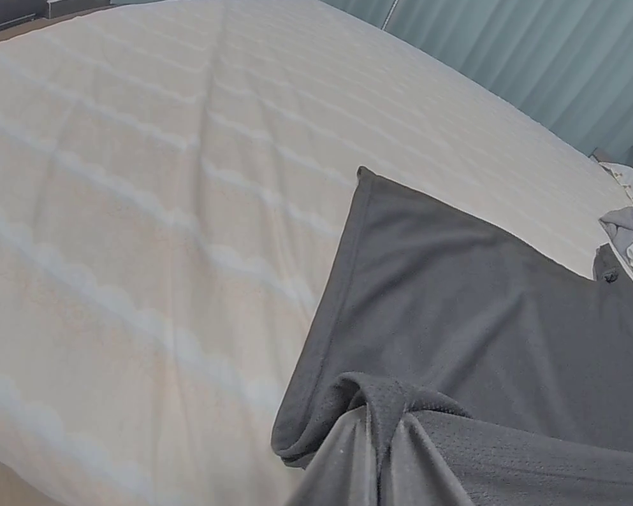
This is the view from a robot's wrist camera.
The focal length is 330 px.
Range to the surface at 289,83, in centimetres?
Estimated at 46.1 centimetres.
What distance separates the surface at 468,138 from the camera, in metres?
It's about 0.583 metres away.
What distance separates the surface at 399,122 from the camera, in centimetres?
It's about 50.3 centimetres away.
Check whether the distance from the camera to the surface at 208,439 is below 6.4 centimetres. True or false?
False.
